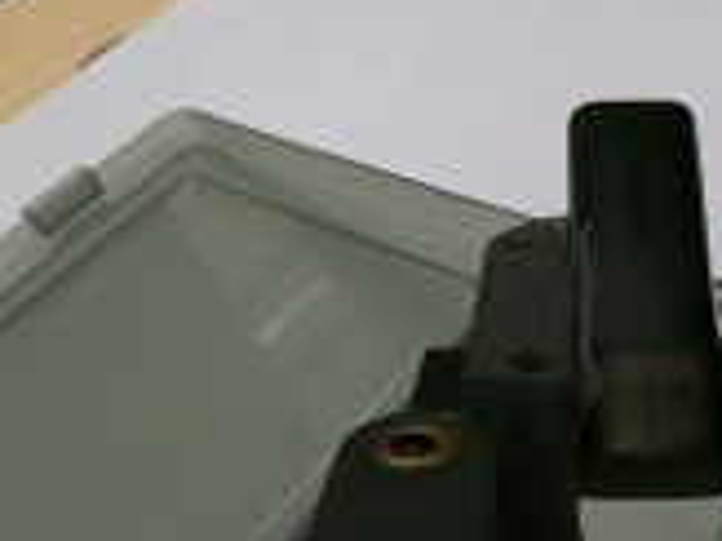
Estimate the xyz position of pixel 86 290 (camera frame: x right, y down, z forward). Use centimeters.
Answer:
(-6.5, 0.5, 25.8)

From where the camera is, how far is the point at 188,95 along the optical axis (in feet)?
1.024

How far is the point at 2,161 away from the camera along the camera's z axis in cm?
30.5

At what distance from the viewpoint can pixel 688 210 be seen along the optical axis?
0.105m

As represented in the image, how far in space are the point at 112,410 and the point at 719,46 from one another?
202 mm

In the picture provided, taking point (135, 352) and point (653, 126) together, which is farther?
point (135, 352)

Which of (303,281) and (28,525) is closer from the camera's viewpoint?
(28,525)

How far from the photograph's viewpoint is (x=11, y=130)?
12.37 inches

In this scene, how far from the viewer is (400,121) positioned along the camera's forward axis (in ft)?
0.950

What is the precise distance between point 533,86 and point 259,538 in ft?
0.515

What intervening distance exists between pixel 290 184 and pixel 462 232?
0.191 ft

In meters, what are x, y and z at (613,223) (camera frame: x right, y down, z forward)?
(0.028, -0.005, 0.106)

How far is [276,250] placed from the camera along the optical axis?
0.839ft

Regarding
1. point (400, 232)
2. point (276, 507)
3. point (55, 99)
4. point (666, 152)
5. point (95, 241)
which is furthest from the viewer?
point (55, 99)

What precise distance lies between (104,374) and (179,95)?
105mm

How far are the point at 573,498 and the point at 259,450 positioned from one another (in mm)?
146

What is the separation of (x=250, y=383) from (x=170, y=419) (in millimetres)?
19

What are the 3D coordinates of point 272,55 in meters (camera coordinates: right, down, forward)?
(-0.026, -0.068, 0.321)

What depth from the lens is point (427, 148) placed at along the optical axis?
280mm

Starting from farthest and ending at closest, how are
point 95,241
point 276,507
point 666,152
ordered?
point 95,241
point 276,507
point 666,152

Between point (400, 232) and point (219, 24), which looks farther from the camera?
point (219, 24)

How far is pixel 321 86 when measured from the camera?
0.307 meters

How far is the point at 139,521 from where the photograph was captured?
214 mm
